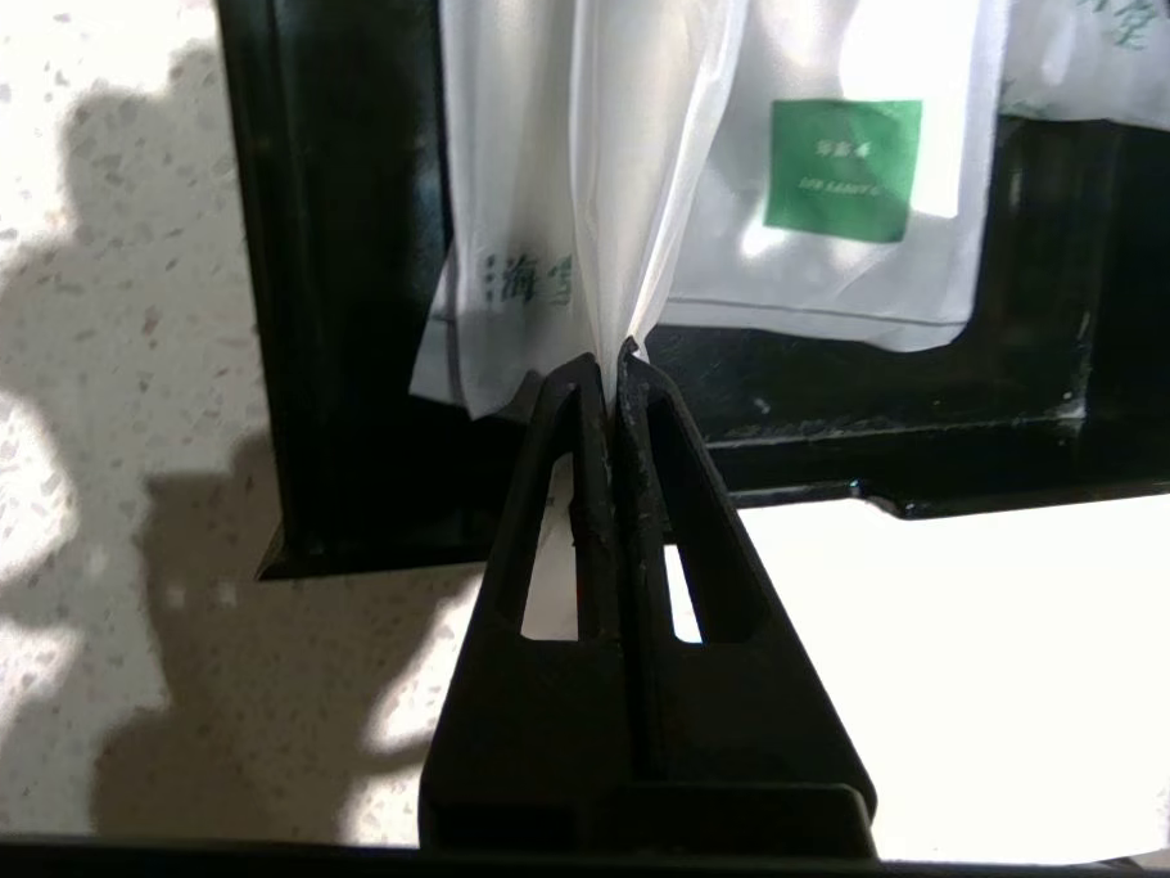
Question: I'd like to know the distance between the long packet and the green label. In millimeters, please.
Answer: Roughly 59 mm.

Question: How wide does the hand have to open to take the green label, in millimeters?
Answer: Roughly 29 mm.

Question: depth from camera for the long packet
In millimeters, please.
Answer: Roughly 144 mm.

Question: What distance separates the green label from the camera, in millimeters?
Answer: Roughly 171 mm.

